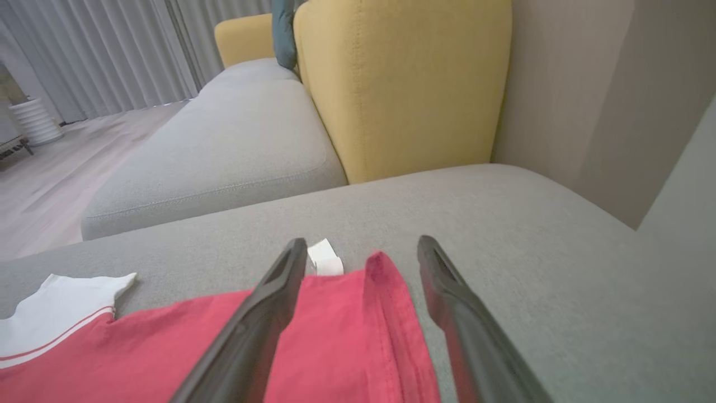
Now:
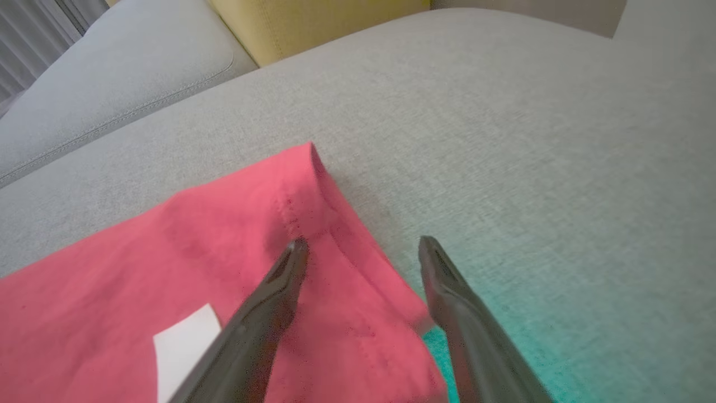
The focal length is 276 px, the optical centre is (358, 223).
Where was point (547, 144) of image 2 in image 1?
[564, 341]
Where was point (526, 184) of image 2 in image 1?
[543, 372]
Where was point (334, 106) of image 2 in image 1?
[412, 257]
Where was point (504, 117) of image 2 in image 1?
[536, 307]
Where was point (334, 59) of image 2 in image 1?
[413, 205]
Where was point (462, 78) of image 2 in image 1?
[510, 259]
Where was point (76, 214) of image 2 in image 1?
[223, 294]
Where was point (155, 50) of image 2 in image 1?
[267, 137]
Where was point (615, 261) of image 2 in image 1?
out of view
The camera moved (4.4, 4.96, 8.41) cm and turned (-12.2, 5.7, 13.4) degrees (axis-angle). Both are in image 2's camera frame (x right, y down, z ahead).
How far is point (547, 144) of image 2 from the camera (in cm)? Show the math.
Same point in image 1: (564, 341)
Lens distortion: small
With the camera's turn undone = (564, 341) rotated by (12.2, -5.7, -13.4) degrees = (529, 230)
Shift in y = 230 - 144 = 86 px
Pixels from centre = 230 - 223 = 7 px
Depth = (focal length * move down - pixels from centre * move ahead) / shift = (276 * 4.96 - 7 * 8.41) / 86 = (1368.96 - 58.87) / 86 = 1310.09 / 86 = 15.2 cm
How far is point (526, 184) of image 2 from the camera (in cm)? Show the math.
Same point in image 1: (543, 372)
Lens distortion: small
With the camera's turn undone = (543, 372) rotated by (12.2, -5.7, -13.4) degrees = (514, 260)
Shift in y = 260 - 184 = 76 px
Pixels from centre = 260 - 223 = 37 px
Depth = (focal length * move down - pixels from centre * move ahead) / shift = (276 * 4.96 - 37 * 8.41) / 76 = (1368.96 - 311.17) / 76 = 1057.79 / 76 = 13.9 cm
